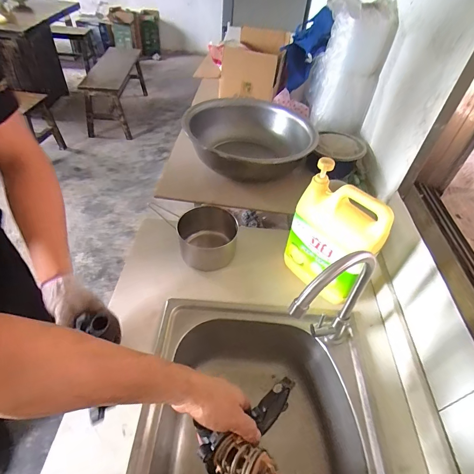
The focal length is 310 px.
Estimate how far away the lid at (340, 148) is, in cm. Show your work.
Endpoints: (318, 142), (366, 153)
Real size ≈ 15.0 cm
Size in the image = sqrt((366 - 318)^2 + (153 - 142)^2) = 49 px
Distance from the camera = focal length * real size / size in the image = 310 * 15.0 / 49 = 94.9 cm
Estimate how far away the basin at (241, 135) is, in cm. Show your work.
Endpoints: (185, 134), (318, 134)
Real size ≈ 40.6 cm
Size in the image = 318 - 185 = 133 px
Distance from the camera = focal length * real size / size in the image = 310 * 40.6 / 133 = 94.6 cm
